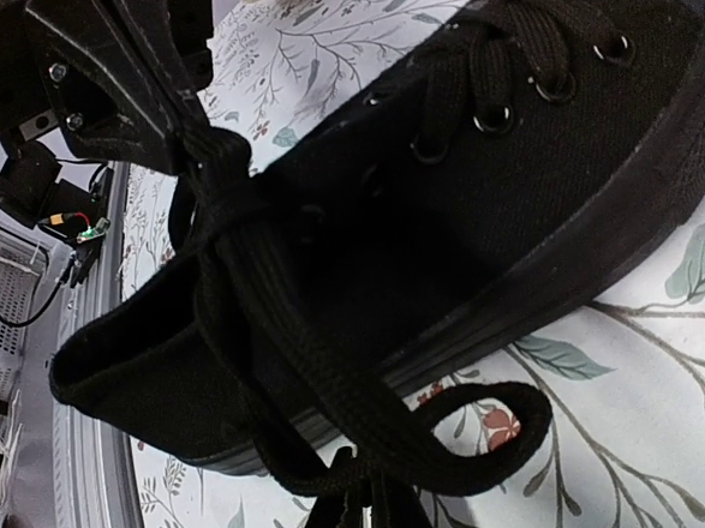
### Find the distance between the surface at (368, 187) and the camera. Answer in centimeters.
around 8.8 cm

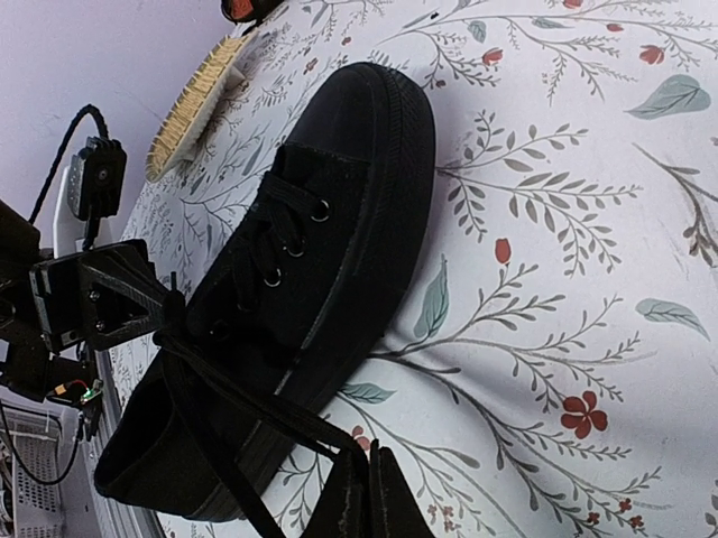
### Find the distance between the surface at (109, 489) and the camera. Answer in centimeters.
around 13.8 cm

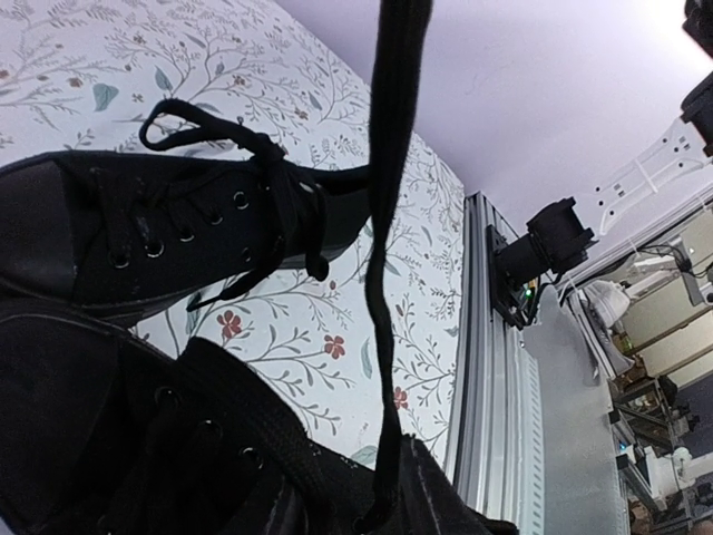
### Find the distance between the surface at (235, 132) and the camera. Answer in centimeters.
around 16.6 cm

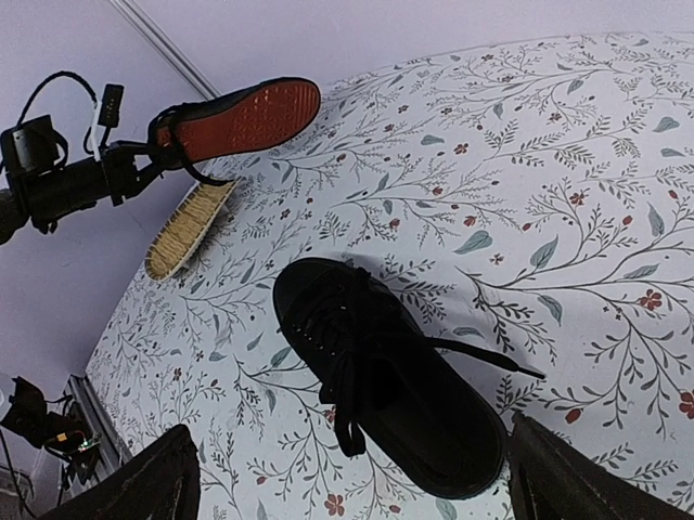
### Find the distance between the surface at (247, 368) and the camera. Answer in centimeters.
around 35.4 cm

